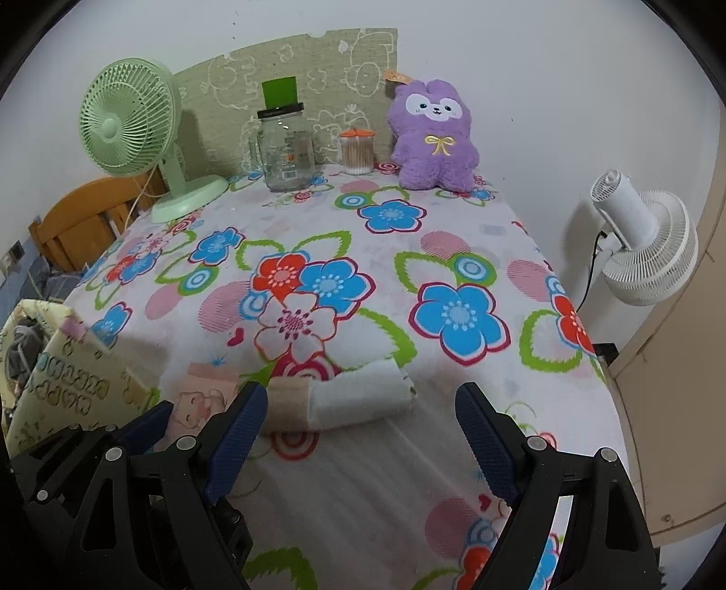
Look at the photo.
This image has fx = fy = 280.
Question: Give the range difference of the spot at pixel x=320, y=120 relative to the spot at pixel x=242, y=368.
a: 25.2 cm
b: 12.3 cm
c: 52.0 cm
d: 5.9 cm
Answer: a

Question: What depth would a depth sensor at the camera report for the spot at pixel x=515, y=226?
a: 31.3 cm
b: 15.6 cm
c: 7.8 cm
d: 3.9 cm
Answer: a

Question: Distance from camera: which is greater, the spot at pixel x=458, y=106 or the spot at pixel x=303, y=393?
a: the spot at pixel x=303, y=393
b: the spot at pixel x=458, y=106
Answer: b

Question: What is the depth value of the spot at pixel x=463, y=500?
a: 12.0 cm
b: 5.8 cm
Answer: a

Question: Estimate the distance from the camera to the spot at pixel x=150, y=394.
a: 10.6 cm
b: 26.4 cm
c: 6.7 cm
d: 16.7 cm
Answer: d

